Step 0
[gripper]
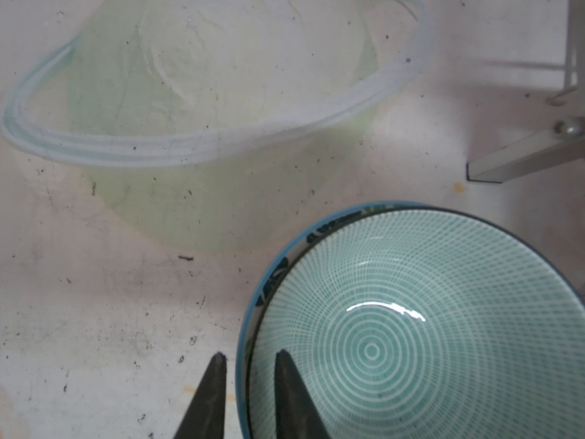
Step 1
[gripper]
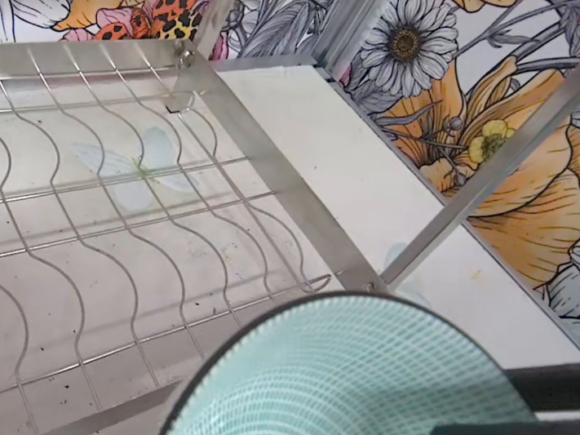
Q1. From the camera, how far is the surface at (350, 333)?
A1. 13.4 cm

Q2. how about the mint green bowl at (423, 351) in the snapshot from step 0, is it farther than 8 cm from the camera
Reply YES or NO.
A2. YES

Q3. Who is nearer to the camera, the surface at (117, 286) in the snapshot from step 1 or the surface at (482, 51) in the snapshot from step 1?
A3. The surface at (117, 286) in the snapshot from step 1

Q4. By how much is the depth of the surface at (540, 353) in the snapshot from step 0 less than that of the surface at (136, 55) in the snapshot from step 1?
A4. 38.5 cm

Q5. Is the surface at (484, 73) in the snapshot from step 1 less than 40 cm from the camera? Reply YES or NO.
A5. NO

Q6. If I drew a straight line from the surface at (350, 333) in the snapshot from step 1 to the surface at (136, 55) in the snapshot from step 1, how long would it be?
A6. 42.6 cm

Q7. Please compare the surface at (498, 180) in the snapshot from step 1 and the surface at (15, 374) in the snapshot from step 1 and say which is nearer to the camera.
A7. The surface at (15, 374) in the snapshot from step 1

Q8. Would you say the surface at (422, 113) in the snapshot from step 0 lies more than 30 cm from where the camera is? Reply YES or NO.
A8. NO

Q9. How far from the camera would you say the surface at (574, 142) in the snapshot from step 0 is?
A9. 12.8 cm

